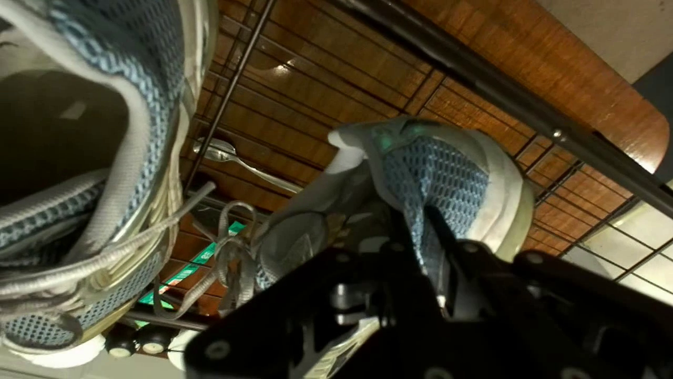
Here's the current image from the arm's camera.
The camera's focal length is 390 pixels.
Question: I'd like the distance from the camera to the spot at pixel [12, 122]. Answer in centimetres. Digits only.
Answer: 16

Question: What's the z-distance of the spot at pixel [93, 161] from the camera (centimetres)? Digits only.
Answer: 18

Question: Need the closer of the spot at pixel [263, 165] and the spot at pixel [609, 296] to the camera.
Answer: spot at pixel [609, 296]

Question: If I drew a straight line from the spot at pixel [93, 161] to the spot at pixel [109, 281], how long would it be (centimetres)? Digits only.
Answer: 6

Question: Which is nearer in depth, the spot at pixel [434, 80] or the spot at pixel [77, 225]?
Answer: spot at pixel [77, 225]

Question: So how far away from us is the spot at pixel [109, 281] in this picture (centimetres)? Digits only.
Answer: 20

